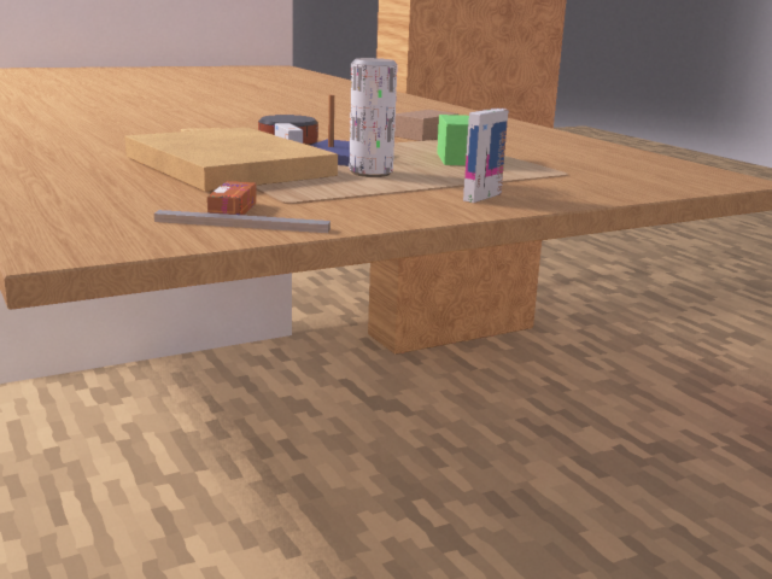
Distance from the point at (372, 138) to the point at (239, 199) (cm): 24.1
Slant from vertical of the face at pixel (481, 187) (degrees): 0
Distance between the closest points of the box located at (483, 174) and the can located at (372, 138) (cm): 12.7
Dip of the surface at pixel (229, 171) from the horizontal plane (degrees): 89
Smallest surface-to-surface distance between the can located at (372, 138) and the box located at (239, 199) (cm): 17.4
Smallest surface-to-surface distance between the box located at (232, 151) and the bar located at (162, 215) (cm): 10.9
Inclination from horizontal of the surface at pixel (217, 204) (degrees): 89
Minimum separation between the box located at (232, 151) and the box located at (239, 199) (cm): 4.4
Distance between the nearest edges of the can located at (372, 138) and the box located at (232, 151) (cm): 1.9
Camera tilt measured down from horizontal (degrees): 19
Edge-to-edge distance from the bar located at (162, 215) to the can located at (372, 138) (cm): 22.8
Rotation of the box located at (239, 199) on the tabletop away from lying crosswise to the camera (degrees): 85
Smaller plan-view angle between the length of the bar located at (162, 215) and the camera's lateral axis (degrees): 6
